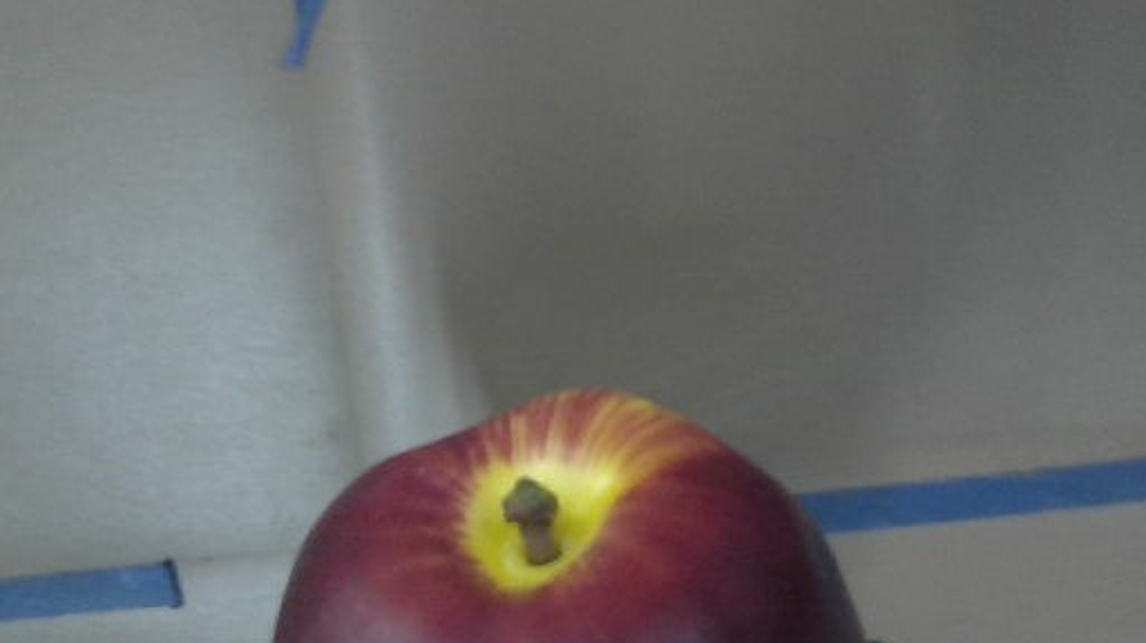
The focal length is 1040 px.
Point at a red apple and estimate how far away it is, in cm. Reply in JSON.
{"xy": [568, 626], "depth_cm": 11.0}
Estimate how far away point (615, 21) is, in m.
0.18
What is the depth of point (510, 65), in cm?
18.3
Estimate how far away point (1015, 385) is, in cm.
20.1
